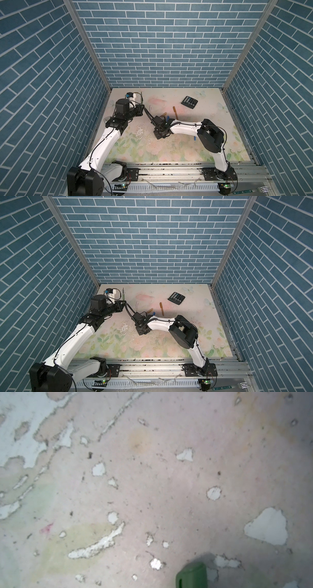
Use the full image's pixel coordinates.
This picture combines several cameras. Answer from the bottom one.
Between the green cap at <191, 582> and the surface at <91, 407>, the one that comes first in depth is the green cap at <191, 582>.
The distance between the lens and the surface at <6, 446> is one hundred twenty-four millimetres.
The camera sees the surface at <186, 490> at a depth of ninety millimetres.
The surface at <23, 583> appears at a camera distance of one hundred twenty-one millimetres.
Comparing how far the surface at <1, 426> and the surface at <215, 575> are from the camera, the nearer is the surface at <215, 575>.
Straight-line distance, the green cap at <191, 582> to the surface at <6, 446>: one hundred twenty-eight millimetres.
